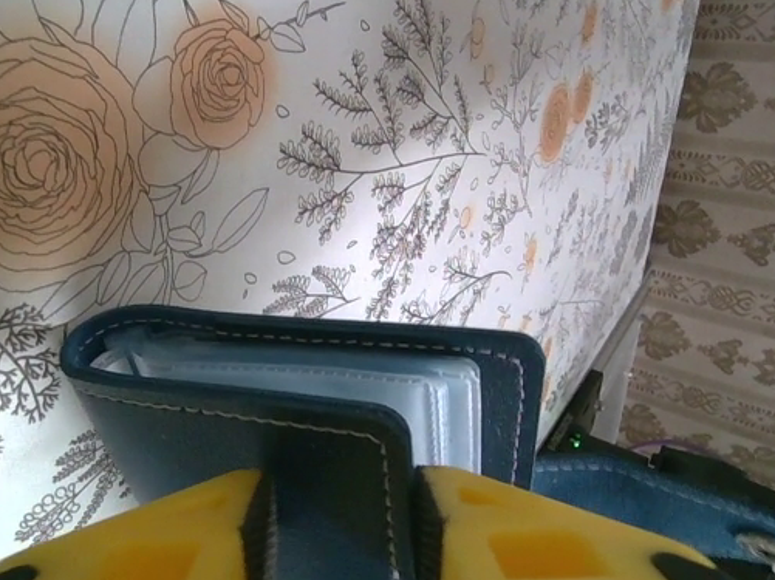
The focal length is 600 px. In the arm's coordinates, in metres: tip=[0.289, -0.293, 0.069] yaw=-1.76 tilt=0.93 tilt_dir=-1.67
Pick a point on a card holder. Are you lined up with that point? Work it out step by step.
Card holder: at (195, 396)
Where the gripper would land if lowered straight down: (341, 493)
Offset right in the picture ~ -0.011 m
Offset up in the picture ~ 0.017 m
Picture right, in the arm's axes = (cos(yaw), sin(yaw)) = (cos(-1.76), sin(-1.76)) = (-0.188, -0.982)
Picture up, in the arm's axes = (-sin(yaw), cos(yaw)) = (0.982, -0.188)
Move = offset right * picture right + offset up * picture up = -0.011 * (-0.188, -0.982) + 0.017 * (0.982, -0.188) = (0.019, 0.008) m
Target = tip + move = (0.289, -0.293) + (0.019, 0.008) = (0.308, -0.285) m
Length of the move = sqrt(0.019**2 + 0.008**2) = 0.021 m
Lined up (within 0.02 m)? 0.021 >= 0.02, so no
